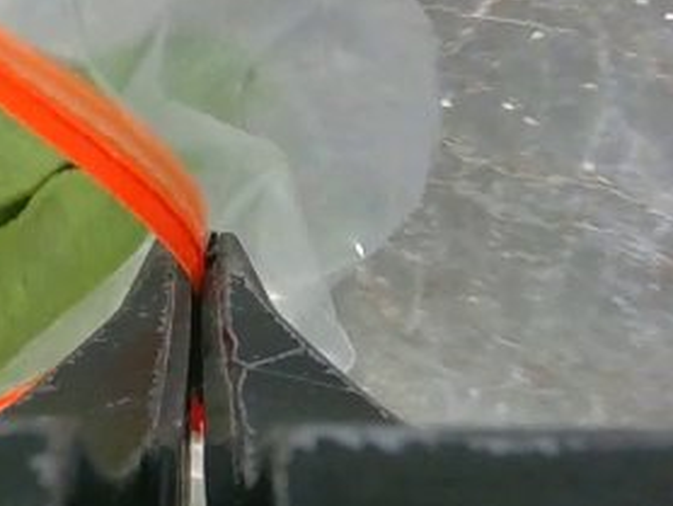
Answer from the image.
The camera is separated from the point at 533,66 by 16.0 inches.
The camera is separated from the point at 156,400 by 3.4 inches.
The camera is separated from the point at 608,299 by 16.0 inches.
